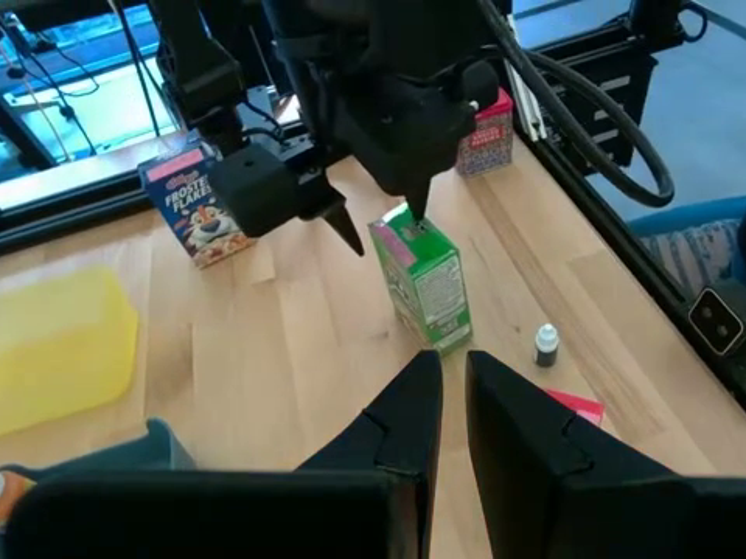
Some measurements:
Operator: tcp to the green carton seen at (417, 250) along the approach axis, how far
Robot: around 255 millimeters
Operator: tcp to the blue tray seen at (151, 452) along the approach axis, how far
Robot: around 238 millimeters
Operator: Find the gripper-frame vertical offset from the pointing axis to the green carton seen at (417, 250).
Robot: down: 46 millimeters
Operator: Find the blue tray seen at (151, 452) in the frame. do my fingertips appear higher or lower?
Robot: higher
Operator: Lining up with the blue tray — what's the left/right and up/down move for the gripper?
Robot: left: 215 millimeters, down: 212 millimeters
